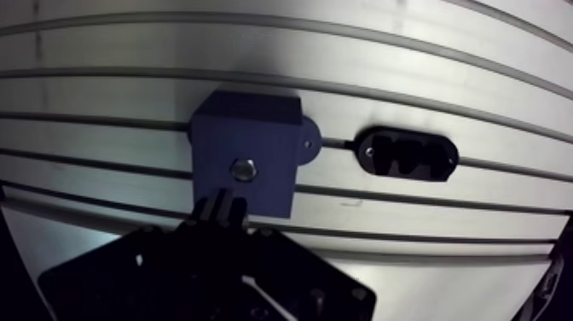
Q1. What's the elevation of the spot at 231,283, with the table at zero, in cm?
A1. It's 19.8 centimetres up.

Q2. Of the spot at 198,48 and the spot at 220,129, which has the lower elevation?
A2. The spot at 198,48 is lower.

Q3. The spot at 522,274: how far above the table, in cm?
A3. Its height is 1.6 centimetres.

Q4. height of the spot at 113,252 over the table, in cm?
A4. Its height is 18.6 centimetres.

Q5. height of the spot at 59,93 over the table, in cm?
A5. Its height is 0.0 centimetres.

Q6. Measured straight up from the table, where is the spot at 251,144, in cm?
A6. Its height is 7.0 centimetres.

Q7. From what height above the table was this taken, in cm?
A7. It's 27.0 centimetres up.

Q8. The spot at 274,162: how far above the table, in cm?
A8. Its height is 7.0 centimetres.

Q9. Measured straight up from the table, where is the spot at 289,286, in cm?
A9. It's 19.2 centimetres up.

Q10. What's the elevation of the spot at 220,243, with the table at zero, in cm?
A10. It's 17.6 centimetres up.

